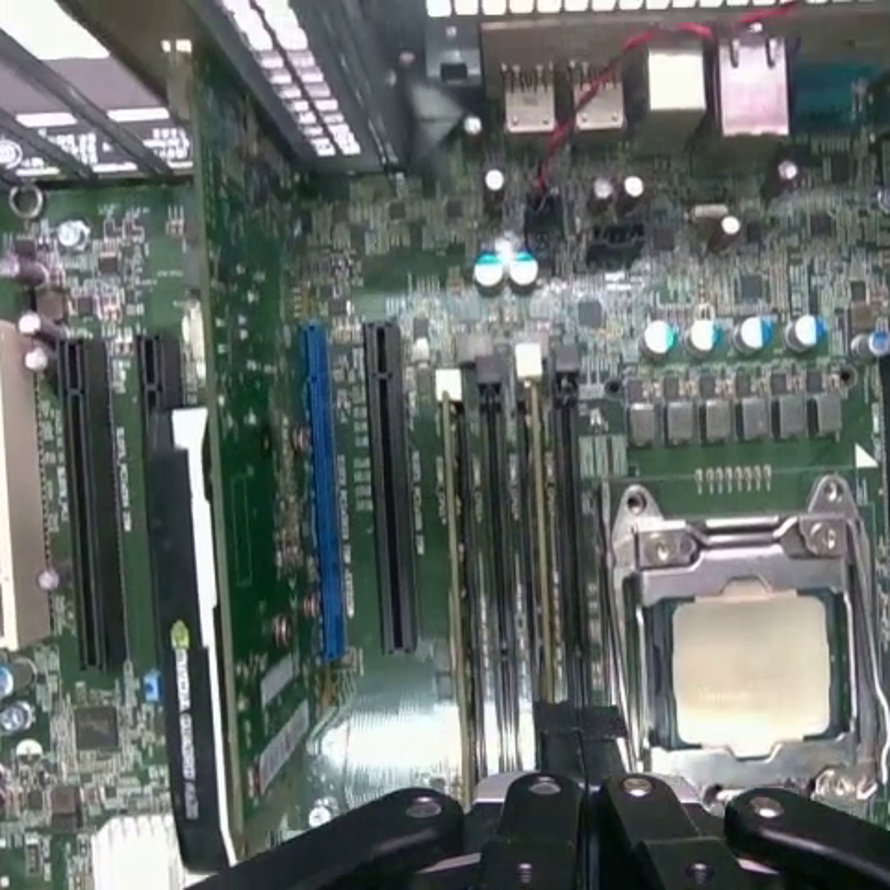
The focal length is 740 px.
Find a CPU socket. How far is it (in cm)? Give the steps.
Position in the image: (748, 677)
Edge pixels: (615, 652), (878, 637)
Size in pixels = sqrt((878 - 615)^2 + (652 - 637)^2) = 263 px
Real size ≈ 7.3 cm
Distance = focal length * real size / size in pixels = 740 * 7.3 / 263 = 20.5 cm
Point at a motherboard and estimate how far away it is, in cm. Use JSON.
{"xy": [657, 434], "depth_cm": 20.6}
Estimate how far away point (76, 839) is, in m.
0.204
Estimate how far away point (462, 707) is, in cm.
20.4
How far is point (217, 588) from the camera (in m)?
0.136
